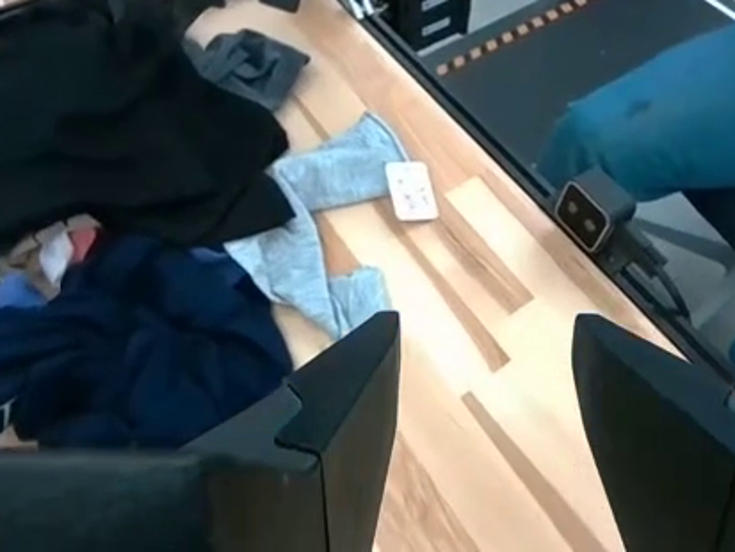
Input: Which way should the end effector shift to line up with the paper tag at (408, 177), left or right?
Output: left
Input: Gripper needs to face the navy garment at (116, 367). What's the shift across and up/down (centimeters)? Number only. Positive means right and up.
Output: -19.1, -12.4
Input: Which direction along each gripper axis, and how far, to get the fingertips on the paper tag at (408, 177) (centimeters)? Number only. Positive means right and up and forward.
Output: -3.3, -5.5, 34.4
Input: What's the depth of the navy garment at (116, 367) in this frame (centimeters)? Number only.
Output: 32.2
